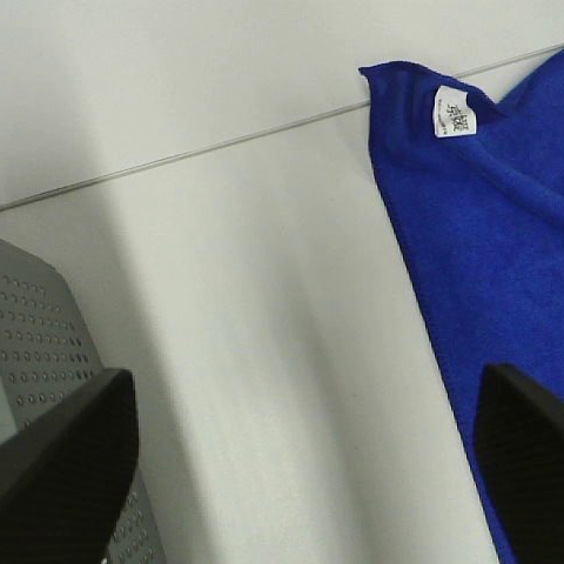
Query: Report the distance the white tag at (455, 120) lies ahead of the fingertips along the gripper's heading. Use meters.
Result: ~0.306 m
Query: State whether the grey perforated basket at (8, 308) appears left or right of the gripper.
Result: Left
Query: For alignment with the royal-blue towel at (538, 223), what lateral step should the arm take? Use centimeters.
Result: 16.0 cm to the right
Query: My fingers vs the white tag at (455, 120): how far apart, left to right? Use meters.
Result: 0.108 m to the right
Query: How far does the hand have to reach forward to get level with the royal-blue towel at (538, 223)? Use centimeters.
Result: ~27.0 cm
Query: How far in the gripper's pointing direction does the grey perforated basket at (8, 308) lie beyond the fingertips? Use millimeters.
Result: ~139 mm
